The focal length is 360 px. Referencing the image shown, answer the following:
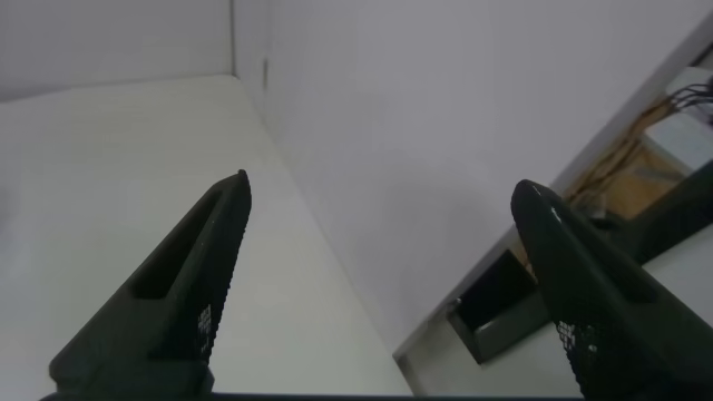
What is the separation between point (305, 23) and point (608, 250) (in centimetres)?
39.1

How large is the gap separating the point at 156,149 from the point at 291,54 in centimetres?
23.3

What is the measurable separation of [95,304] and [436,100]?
0.38m

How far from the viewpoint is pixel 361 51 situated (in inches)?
12.80

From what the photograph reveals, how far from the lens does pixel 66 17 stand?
475 millimetres

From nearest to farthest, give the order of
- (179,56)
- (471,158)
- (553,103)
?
1. (553,103)
2. (471,158)
3. (179,56)

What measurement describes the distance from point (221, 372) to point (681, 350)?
368 mm

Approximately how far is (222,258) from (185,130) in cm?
50.4

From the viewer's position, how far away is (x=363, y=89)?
33.5 centimetres

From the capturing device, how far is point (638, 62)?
15.9cm

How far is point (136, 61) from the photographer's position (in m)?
0.56

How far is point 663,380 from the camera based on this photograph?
0.06 metres

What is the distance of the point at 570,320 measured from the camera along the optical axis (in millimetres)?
89

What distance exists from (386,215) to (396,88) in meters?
0.12

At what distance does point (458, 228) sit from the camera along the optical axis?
275 mm

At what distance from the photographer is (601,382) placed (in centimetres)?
7.8

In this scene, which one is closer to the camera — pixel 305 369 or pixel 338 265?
pixel 305 369

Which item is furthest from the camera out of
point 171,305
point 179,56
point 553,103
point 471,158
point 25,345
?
point 179,56

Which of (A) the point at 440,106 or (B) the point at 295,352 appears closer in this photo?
(A) the point at 440,106

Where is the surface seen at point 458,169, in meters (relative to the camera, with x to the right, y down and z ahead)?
(0.076, -0.025, 0.262)

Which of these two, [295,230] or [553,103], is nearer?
[553,103]

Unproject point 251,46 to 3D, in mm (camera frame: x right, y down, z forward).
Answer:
(-156, -240, 547)

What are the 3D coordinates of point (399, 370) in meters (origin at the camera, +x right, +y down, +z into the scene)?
(0.050, 0.180, 0.392)
